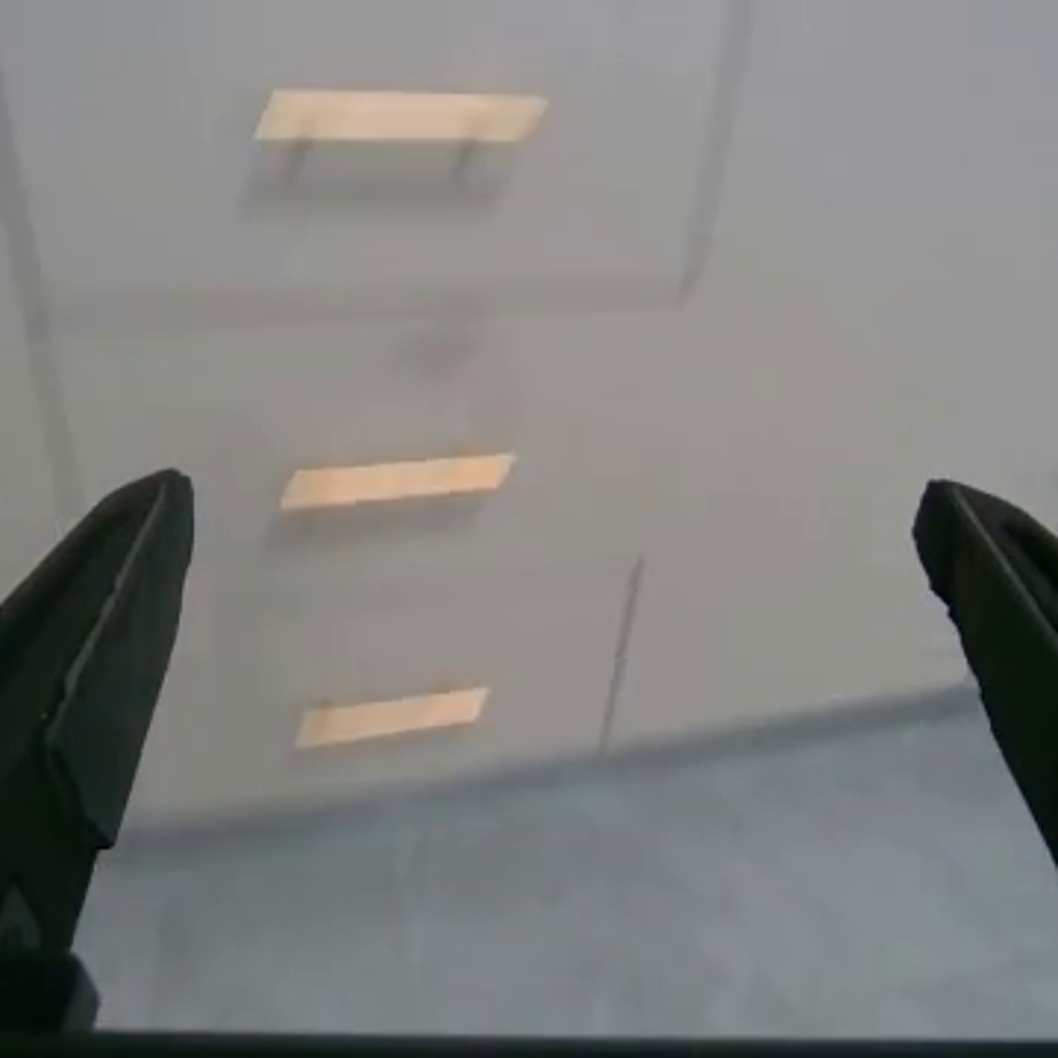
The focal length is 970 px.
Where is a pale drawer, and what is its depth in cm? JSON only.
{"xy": [198, 216], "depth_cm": 50.8}
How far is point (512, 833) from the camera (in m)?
0.892
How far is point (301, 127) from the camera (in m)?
0.499
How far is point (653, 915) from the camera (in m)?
0.843
